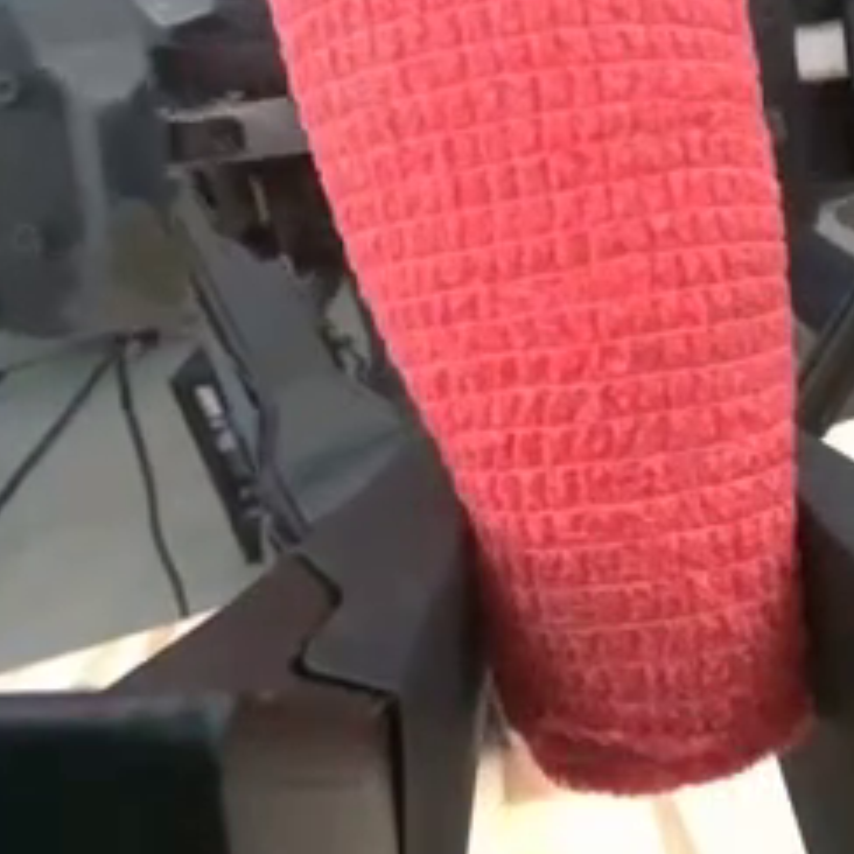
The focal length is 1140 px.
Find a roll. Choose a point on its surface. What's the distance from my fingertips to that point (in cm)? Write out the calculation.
Where the fingertips would meet: pixel (623, 464), depth ≈ 11.0 cm
Roll: pixel (635, 680), depth ≈ 8.1 cm
Ahead = object depth − fingertip depth = 8.1 − 11.0 = -2.9 cm
Right of the fingertips ≈ -0.2 cm
Down from the fingertips ≈ 1.1 cm
Distance = √(ahead² + right² + down²) = √((-2.9)² + (-0.2)² + 1.1²) = 3.1 cm
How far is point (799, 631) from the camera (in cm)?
8.3
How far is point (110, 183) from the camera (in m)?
0.19
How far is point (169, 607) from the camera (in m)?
2.43
